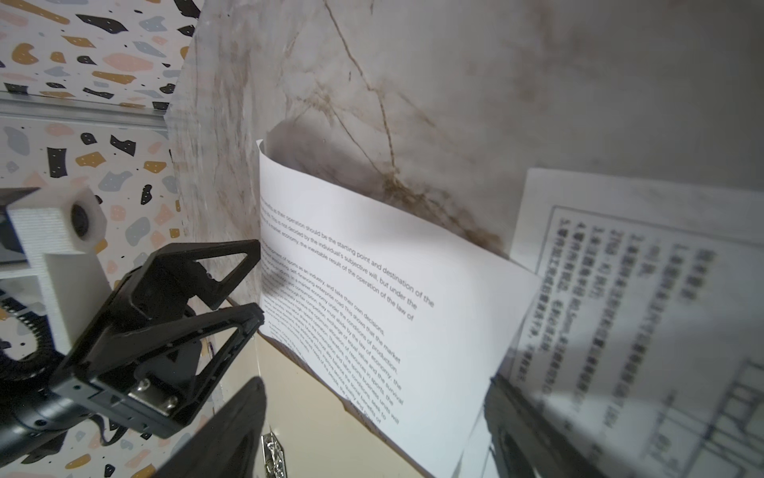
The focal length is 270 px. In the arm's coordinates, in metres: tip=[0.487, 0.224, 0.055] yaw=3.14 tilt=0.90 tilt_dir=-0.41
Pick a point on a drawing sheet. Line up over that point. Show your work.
Drawing sheet: at (638, 362)
Going straight down, the gripper lands at: (429, 355)
Offset right in the image ≈ 0.062 m
Offset up in the image ≈ 0.025 m (as if seen from straight overhead; perspective puts the point's pixel below the landing spot)
Image right, in the arm's axes = (cos(yaw), sin(yaw)) = (cos(3.14), sin(3.14)) = (-1.000, 0.002)
Image up, in the arm's axes = (-sin(yaw), cos(yaw)) = (-0.002, -1.000)
Move = offset right × image right + offset up × image up = 0.062 × (-1.000, 0.002) + 0.025 × (-0.002, -1.000) = (-0.062, -0.025) m
New position = tip + move = (0.487, 0.224) + (-0.062, -0.025) = (0.425, 0.199) m
Distance to move = √((-0.062)² + (-0.025)²) = 0.067 m
Already lined up (within 0.02 m)? 0.067 ≥ 0.02, so no
